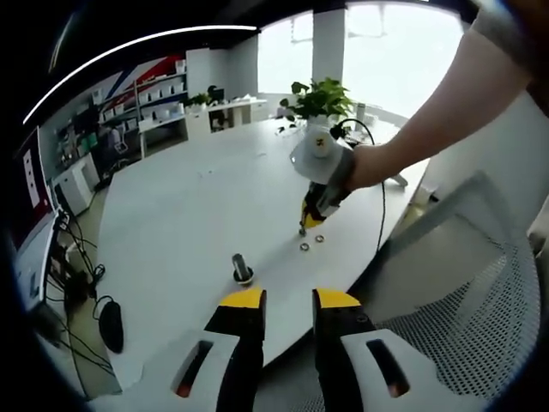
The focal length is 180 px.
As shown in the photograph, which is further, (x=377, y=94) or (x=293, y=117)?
(x=377, y=94)

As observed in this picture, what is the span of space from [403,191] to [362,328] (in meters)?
0.617

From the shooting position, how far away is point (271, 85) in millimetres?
3437

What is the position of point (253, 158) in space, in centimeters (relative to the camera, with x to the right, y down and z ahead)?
(-13.7, -20.7, 71.5)

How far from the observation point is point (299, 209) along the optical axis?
0.461m

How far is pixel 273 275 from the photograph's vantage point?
0.312m

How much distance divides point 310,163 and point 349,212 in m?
0.265

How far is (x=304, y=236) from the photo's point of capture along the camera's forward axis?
387mm

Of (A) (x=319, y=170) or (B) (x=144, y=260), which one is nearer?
(A) (x=319, y=170)

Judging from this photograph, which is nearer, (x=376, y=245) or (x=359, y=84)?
(x=376, y=245)

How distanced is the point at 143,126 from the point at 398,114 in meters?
3.744

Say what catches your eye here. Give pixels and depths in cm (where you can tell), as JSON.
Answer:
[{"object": "stud", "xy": [242, 269], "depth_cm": 27.1}, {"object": "grey mesh chair", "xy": [480, 292]}, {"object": "black cable", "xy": [383, 215]}, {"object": "potted plant", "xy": [317, 99], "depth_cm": 86.0}]

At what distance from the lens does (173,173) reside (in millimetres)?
629

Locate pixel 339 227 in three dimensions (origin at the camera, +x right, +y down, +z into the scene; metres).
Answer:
(0.121, 0.041, 0.410)

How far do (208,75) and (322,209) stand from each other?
231.80 inches

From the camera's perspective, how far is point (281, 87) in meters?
3.276

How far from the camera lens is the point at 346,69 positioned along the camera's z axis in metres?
2.123

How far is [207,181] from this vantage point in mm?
570
